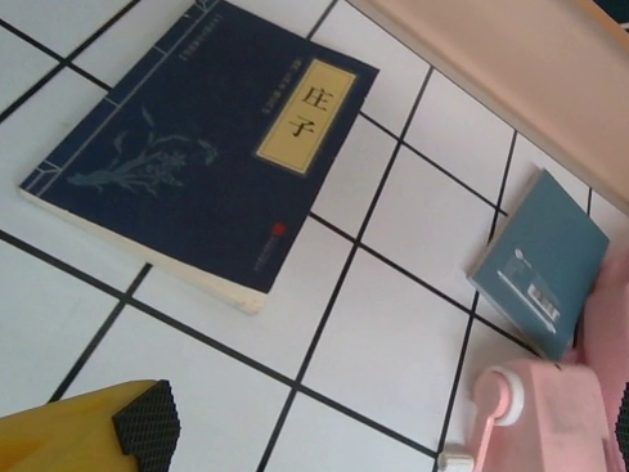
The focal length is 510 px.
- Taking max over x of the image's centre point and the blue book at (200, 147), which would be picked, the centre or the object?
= the centre
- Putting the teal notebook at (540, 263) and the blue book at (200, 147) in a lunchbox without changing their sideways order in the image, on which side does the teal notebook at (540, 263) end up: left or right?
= right
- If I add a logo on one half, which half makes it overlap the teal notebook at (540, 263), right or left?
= right
